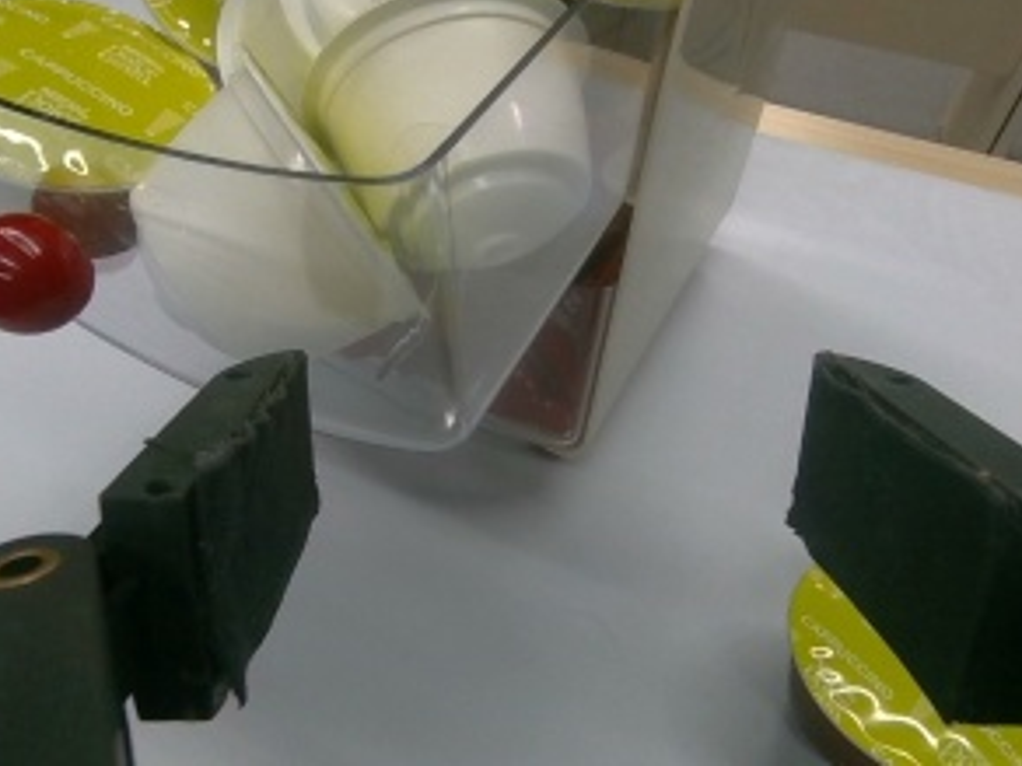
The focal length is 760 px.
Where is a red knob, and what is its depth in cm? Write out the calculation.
Pixel: (22, 274)
Opposite edges: (24, 215), (24, 334)
Size in pixels = 334 - 215 = 119 px
Actual size: about 1.7 cm
Distance from the camera = focal length * actual size / size in pixels = 760 * 1.7 / 119 = 10.9 cm
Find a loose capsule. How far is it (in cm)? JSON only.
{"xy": [866, 676], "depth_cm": 15.7}
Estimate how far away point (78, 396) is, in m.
0.249
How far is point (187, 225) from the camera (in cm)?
10.9
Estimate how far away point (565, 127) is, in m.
0.126
